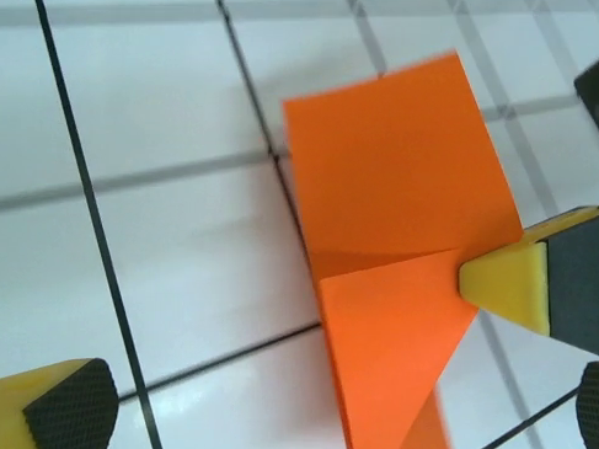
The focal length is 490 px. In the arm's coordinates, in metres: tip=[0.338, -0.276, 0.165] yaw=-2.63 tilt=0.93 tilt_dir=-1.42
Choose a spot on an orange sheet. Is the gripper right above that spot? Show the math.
Orange sheet: at (404, 193)
Going straight down, the gripper lands at: (201, 394)
Offset right in the image ≈ 0.064 m
Offset up in the image ≈ 0.082 m
Image right, in the arm's axes = (cos(yaw), sin(yaw)) = (cos(-2.63), sin(-2.63)) = (-0.872, -0.490)
Image up, in the arm's axes = (-sin(yaw), cos(yaw)) = (0.490, -0.872)
Move = offset right * image right + offset up * image up = 0.064 * (-0.872, -0.490) + 0.082 * (0.490, -0.872) = (-0.016, -0.103) m
Target = tip + move = (0.338, -0.276) + (-0.016, -0.103) = (0.322, -0.379) m
Length of the move = sqrt((-0.016)^2 + (-0.103)^2) = 0.104 m
Lined up (within 0.02 m)? 0.104 >= 0.02, so no
